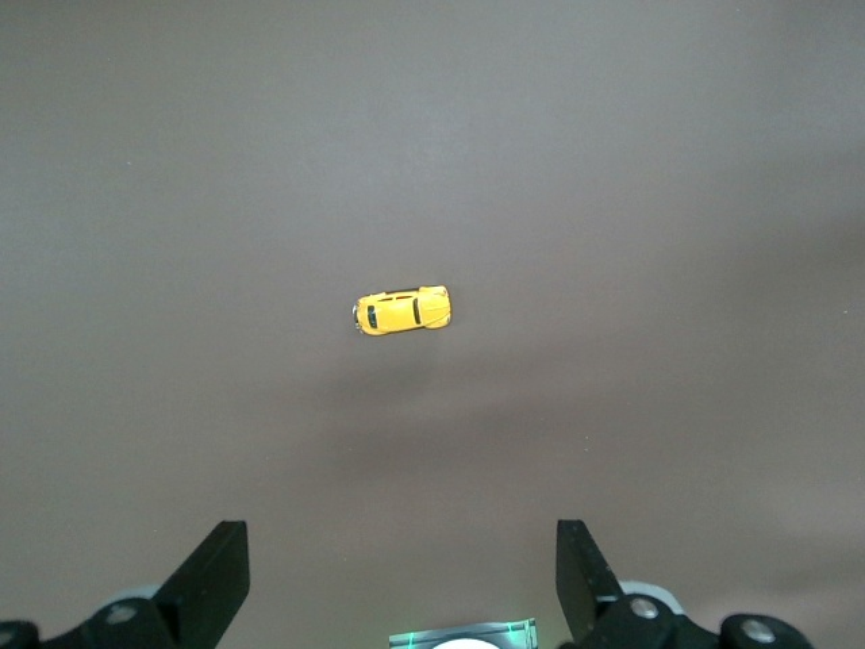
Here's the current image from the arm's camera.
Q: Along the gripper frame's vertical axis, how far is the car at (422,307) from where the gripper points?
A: 2.0 inches up
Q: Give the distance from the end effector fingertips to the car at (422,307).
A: around 16.9 inches
